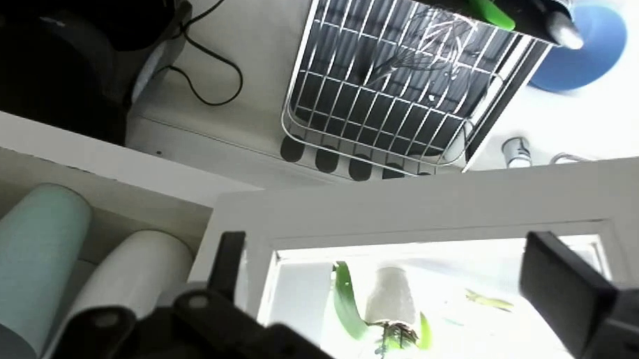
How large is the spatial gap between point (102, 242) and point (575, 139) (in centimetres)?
90.9

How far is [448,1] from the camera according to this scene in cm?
66.3

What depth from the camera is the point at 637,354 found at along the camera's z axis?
93 millimetres

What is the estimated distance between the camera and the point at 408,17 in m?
0.766

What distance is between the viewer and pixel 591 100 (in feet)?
3.418

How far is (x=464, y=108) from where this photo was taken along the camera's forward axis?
88.6 centimetres

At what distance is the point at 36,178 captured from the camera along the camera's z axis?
1.345 ft

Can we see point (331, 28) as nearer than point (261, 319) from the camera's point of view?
No

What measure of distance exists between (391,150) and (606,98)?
0.446 metres

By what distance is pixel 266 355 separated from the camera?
0.089 metres

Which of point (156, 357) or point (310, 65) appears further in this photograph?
point (310, 65)

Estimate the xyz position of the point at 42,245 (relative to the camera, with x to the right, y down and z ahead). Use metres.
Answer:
(-0.207, 0.049, 0.371)

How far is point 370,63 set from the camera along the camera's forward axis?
0.826 meters

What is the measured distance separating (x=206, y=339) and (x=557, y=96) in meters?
1.031

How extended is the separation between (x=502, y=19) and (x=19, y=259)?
1.961 ft

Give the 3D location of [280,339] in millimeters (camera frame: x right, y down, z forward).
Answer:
(-7, 30, 94)

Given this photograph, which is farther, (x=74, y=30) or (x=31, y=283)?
(x=74, y=30)

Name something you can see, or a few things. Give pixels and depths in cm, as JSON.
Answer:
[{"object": "white cabinet", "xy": [34, 145], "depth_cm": 40.4}, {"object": "pale blue cup", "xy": [6, 275], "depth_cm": 34.1}]
